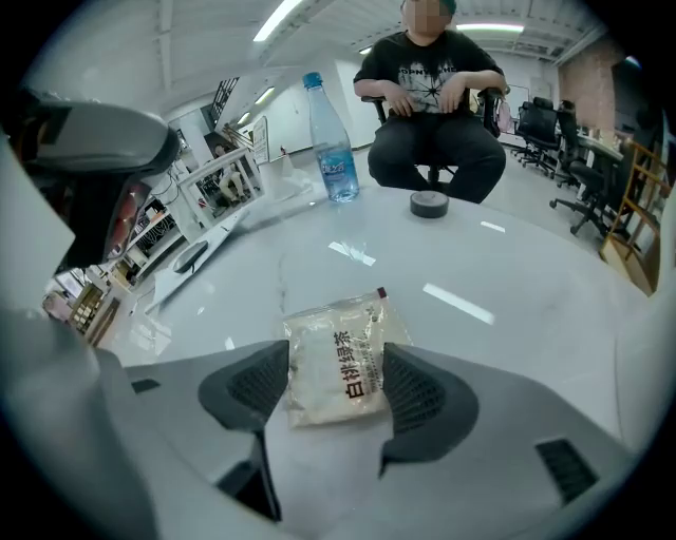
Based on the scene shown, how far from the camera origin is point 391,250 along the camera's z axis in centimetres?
17.6

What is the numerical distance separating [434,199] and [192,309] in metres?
0.392

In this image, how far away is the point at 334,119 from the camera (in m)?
0.203

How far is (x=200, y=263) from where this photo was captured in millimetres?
272

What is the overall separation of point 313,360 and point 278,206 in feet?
1.234

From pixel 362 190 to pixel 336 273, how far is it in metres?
0.226

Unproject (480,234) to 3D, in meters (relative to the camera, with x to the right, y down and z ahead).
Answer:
(0.179, -0.040, 0.155)

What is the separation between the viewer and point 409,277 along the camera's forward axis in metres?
0.145

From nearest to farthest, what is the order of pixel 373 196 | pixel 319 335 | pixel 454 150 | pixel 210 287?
pixel 319 335 < pixel 210 287 < pixel 373 196 < pixel 454 150

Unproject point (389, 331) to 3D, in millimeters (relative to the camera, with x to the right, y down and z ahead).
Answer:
(40, 48, 111)

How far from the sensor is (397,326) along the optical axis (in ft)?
0.371

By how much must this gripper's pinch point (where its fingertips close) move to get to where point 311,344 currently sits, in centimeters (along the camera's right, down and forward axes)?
(-1.4, 1.2, 1.9)

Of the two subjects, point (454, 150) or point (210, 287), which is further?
point (454, 150)

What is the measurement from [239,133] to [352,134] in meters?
4.354

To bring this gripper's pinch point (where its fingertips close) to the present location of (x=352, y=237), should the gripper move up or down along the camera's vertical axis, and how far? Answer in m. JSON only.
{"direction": "up", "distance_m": 0.092}

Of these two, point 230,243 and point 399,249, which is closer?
point 399,249

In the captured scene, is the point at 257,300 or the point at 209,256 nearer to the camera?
the point at 257,300

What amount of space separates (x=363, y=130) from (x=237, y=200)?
3525 millimetres

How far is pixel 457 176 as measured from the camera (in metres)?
0.457

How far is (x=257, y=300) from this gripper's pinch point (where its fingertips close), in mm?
108

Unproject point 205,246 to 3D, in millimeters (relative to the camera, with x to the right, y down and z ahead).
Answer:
(-305, -49, 310)

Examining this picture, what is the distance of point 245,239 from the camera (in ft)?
0.963

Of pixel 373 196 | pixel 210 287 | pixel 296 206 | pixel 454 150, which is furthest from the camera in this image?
pixel 454 150

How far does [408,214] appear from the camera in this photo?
0.216 m

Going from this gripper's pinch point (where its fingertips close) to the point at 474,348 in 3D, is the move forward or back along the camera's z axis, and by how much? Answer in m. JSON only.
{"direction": "back", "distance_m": 0.021}

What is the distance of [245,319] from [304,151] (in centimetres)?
602.5

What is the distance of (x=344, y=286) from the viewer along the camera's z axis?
0.157 meters
